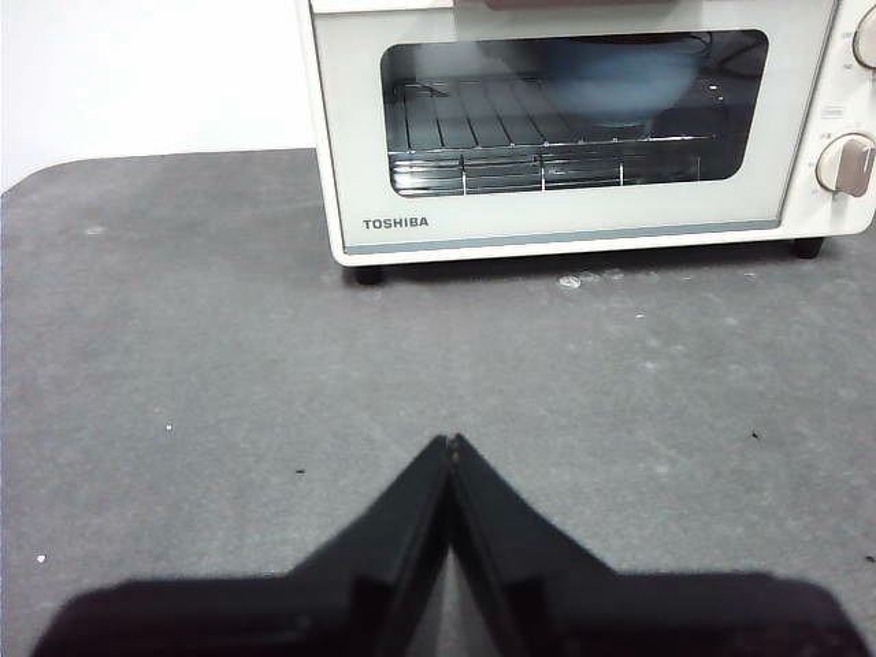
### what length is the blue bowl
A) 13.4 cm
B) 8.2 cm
B

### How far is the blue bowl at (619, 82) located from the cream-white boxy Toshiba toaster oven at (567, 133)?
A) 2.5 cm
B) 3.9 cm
B

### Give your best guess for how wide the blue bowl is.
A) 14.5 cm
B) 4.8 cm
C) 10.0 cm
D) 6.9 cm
B

